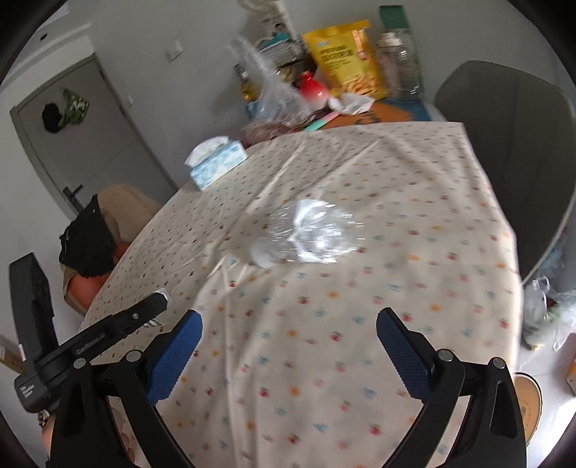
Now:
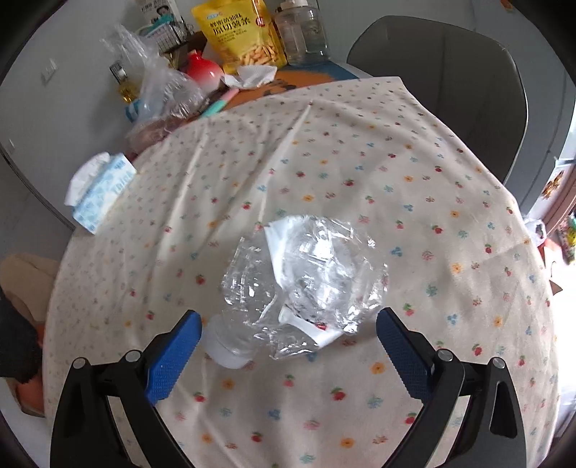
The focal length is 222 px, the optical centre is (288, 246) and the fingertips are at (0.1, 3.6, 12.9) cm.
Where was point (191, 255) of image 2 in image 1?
[266, 214]
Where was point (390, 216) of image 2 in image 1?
[385, 218]
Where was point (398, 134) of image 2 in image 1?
[428, 169]
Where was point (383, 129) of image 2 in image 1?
[419, 164]
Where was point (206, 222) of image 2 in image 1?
[282, 199]
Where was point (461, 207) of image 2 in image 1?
[444, 224]
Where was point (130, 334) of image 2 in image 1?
[209, 246]
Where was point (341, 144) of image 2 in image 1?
[383, 170]
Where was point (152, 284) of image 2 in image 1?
[235, 225]
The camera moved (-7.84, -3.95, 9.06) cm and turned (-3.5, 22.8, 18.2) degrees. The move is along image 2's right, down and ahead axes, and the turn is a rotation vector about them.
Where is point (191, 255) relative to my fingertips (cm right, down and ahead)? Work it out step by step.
Match in image 1: (266, 214)
Lens distortion: too large to triangulate
Depth by eye ≈ 17.6 cm
Right of the camera ≈ -8.2 cm
Down from the camera ≈ 0.8 cm
From the fingertips = (right, down, depth) - fingertips = (-8.2, 0.8, 17.6) - (0.1, 3.6, 12.9) = (-8.3, -2.8, 4.7) cm
Between the fingers? no
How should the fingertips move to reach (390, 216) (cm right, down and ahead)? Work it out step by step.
Match in image 1: (385, 218)
Lens distortion: small
Without the rotation = (385, 218) rotated by (3.5, -22.8, -18.2) degrees = (279, 193)
Parallax in x = 279 - 390 = -111 px
Pixels from centre = 279 - 288 = -9 px
Depth = (focal length · move right - pixels from centre · move ahead) / parallax = (222 · (-7.84) - (-9) · 9.06) / (-111) = (-1740.48 - (-81.54)) / (-111) = -1658.94 / (-111) = 14.9 cm
Right of the camera ≈ 7.5 cm
Down from the camera ≈ -2.2 cm
From the fingertips = (right, down, depth) - fingertips = (7.5, -2.2, 14.9) - (0.1, 3.6, 12.9) = (7.4, -5.8, 2.0) cm
Between the fingers? no
